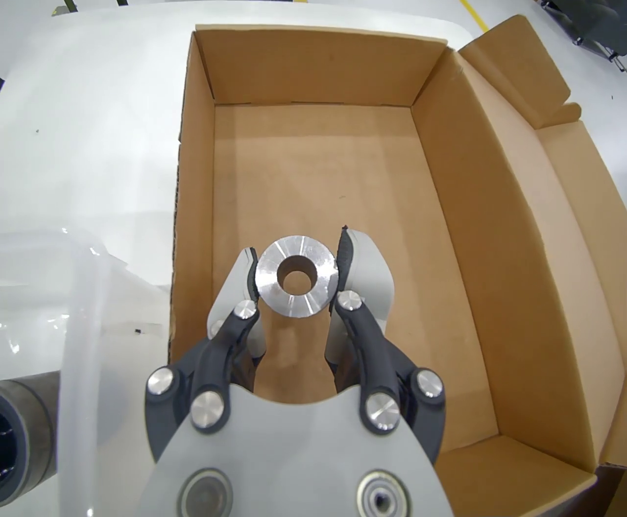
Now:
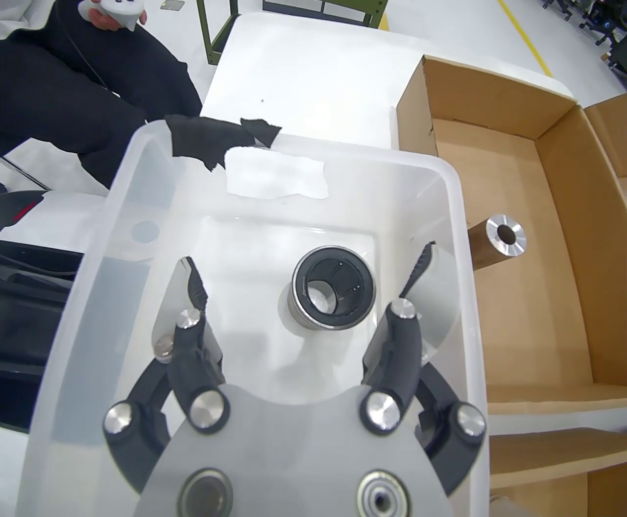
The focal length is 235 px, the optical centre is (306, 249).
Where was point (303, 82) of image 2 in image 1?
[93, 92]
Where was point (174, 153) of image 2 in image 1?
out of view
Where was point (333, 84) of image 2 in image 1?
[132, 86]
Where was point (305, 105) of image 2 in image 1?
[90, 124]
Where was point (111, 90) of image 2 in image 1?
out of view
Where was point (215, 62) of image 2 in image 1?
hidden
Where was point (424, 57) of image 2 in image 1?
[196, 28]
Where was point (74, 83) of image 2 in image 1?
out of view
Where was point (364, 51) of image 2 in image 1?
[182, 31]
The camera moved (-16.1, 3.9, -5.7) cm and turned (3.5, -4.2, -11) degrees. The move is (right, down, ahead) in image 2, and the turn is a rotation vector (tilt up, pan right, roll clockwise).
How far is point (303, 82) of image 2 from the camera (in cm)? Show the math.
Match in image 1: (93, 92)
Lens distortion: too large to triangulate
Depth ≈ 29.9 cm
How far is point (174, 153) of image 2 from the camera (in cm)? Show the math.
Match in image 1: out of view, so can't triangulate
Depth ≈ 15.1 cm
